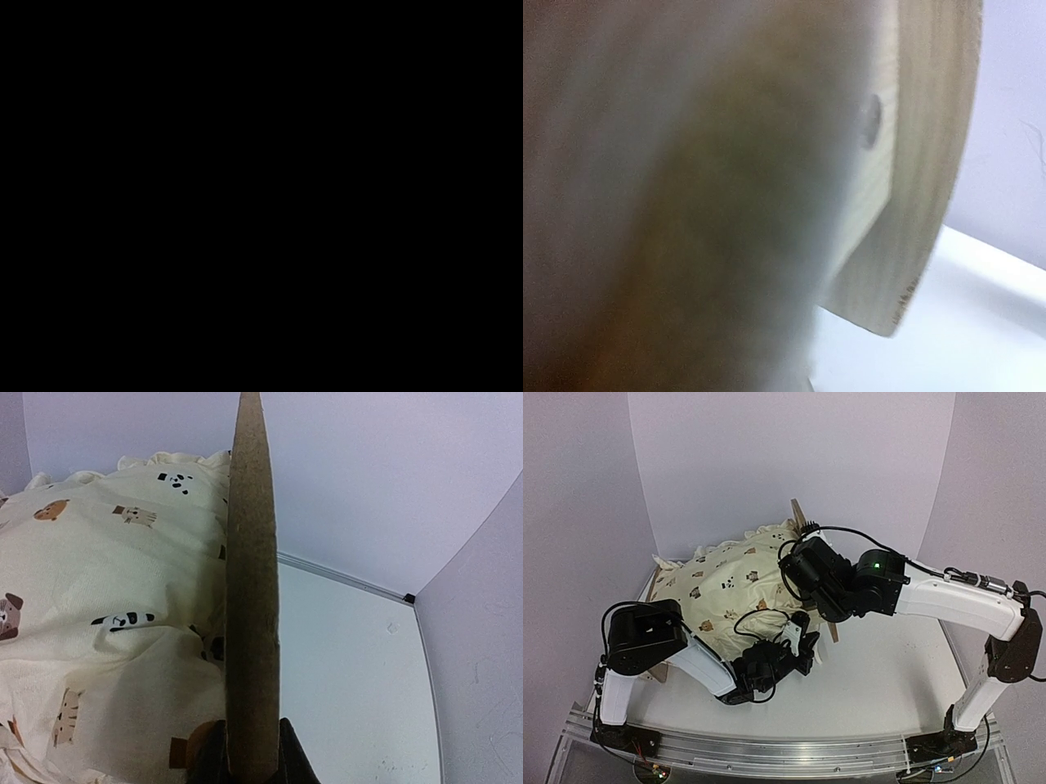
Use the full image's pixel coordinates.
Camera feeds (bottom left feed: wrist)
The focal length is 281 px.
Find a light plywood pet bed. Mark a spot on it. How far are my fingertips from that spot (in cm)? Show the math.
Where the fingertips would meet: at (254, 731), depth ≈ 9.3 cm
Light plywood pet bed: at (252, 555), depth ≈ 6.3 cm
Ahead = object depth - fingertip depth = 6.3 - 9.3 = -3.0 cm
Right of the fingertips ≈ 0.0 cm
Down from the fingertips ≈ -5.9 cm
Straight-line distance = sqrt(ahead^2 + right^2 + down^2) = sqrt((-3.0)^2 + 0.0^2 + (-5.9)^2) = 6.6 cm
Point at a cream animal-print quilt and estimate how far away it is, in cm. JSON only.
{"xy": [107, 555], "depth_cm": 13.7}
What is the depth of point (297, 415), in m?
0.445
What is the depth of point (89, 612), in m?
0.120
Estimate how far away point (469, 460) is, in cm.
42.6
